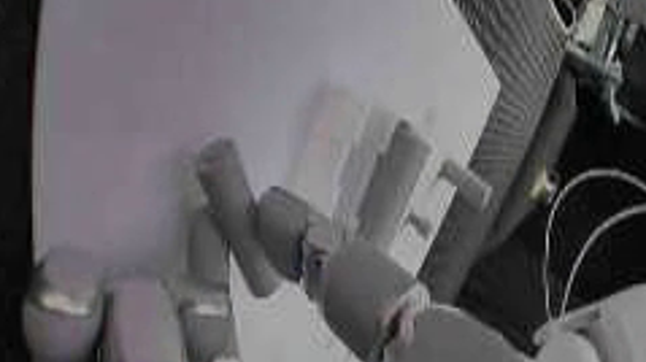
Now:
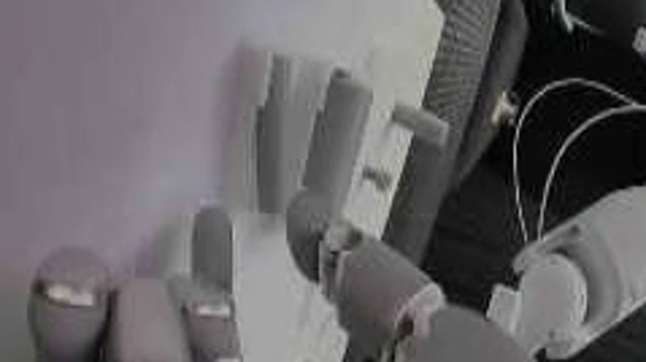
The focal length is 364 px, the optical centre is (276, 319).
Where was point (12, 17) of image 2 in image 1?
[147, 8]
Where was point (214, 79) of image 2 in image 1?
[297, 107]
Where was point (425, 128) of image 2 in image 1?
[469, 187]
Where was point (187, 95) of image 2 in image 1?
[274, 115]
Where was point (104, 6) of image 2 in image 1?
[221, 21]
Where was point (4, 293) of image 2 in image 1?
[90, 244]
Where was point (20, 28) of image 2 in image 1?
[152, 19]
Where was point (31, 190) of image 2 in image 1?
[133, 161]
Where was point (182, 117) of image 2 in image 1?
[266, 133]
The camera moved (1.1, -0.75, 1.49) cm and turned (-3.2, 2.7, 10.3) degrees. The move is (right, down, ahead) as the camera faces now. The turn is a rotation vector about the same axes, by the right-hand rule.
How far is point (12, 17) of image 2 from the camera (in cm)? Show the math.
Match in image 1: (147, 8)
Lens distortion: too large to triangulate
Depth by eye ≈ 5.8 cm
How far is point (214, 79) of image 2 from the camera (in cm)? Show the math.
Match in image 1: (297, 107)
Lens distortion: too large to triangulate
Depth by eye ≈ 11.6 cm
